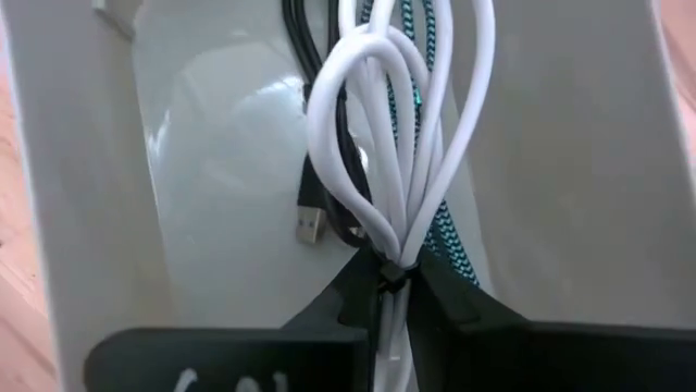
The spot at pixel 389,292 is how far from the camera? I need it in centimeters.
About 9 cm.

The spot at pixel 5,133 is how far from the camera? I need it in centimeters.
About 13 cm.

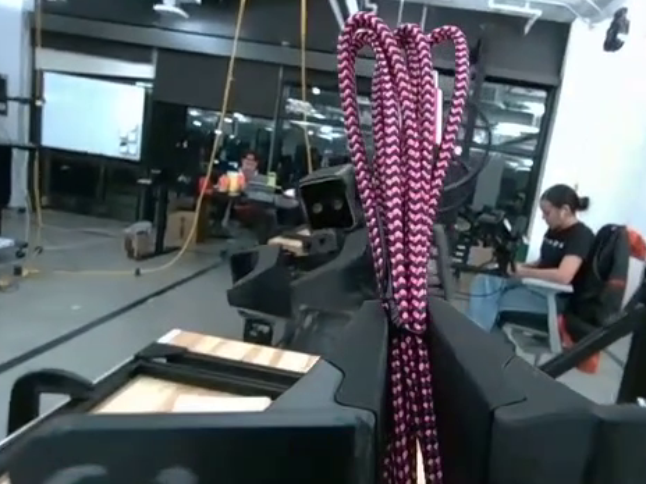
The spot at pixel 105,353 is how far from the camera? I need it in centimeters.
About 254 cm.

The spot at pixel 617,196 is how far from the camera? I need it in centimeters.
About 398 cm.

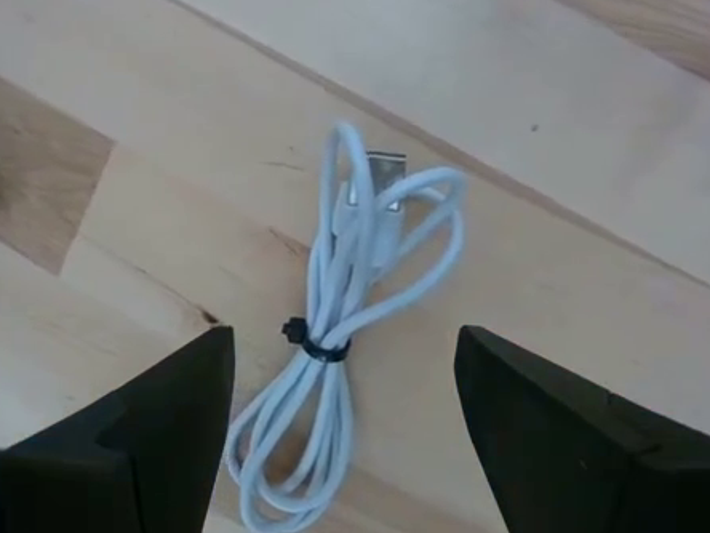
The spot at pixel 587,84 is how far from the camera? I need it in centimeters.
About 14 cm.

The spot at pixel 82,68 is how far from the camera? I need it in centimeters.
About 14 cm.

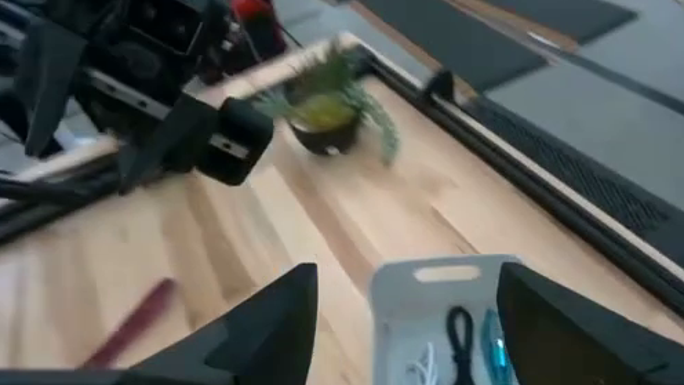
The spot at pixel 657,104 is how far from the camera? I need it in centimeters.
About 182 cm.

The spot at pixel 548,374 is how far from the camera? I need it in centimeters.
About 8 cm.

